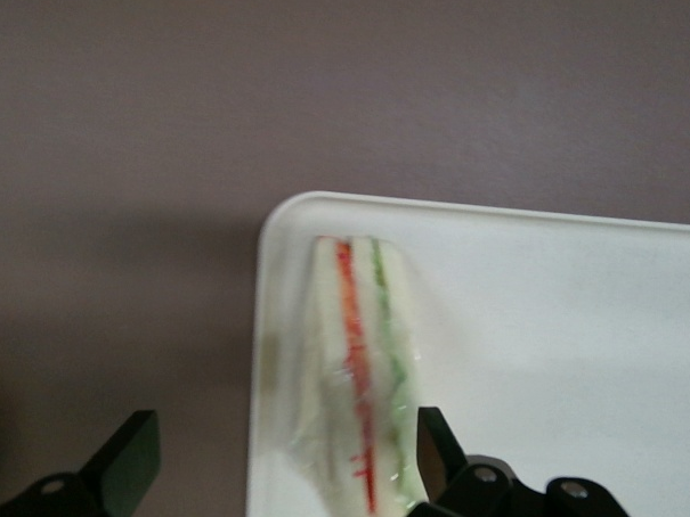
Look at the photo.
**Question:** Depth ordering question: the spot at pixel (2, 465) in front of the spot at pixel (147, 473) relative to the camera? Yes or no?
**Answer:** No

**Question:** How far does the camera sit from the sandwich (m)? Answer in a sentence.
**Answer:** It's 0.219 metres away.

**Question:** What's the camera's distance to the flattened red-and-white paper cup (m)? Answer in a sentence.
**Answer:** I can't find the flattened red-and-white paper cup in this picture.

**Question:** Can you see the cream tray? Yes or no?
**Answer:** Yes

